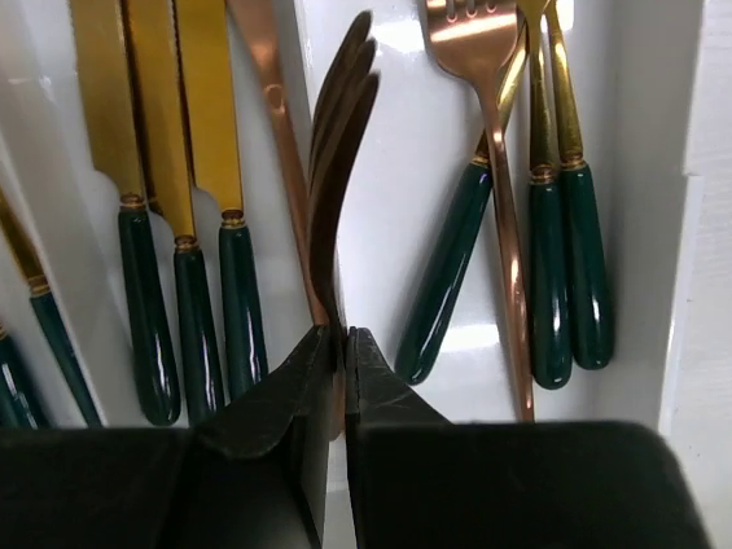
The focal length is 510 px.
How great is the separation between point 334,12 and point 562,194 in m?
0.093

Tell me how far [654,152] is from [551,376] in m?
0.086

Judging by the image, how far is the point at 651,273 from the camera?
0.542ft

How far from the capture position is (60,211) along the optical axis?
159 mm

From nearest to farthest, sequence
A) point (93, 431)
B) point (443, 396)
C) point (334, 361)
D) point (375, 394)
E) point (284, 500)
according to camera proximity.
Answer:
1. point (93, 431)
2. point (284, 500)
3. point (375, 394)
4. point (334, 361)
5. point (443, 396)

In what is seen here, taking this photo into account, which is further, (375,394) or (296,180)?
(296,180)

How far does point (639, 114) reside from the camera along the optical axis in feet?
0.528

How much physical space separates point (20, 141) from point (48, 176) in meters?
0.012

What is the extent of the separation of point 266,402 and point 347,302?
98 mm

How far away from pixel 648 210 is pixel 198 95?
0.475ft

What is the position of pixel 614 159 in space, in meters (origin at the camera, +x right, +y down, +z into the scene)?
(0.086, -0.040, 0.176)

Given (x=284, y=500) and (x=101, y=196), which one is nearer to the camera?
(x=284, y=500)

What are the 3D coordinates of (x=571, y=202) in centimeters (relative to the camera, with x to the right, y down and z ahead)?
(6.9, -2.4, 17.0)

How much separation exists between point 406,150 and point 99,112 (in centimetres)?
9.6

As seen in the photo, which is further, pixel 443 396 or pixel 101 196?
pixel 443 396

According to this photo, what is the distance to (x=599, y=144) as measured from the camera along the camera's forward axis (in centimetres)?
17.4

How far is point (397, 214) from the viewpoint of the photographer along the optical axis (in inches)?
6.94

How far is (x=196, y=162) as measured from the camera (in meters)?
0.158

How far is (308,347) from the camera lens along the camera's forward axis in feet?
0.403

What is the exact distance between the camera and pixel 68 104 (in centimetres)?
15.2

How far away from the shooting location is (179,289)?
16.8cm

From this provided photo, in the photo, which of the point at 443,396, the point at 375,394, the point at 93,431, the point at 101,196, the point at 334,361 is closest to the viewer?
the point at 93,431

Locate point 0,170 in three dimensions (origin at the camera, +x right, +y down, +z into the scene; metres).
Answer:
(-0.111, -0.032, 0.151)
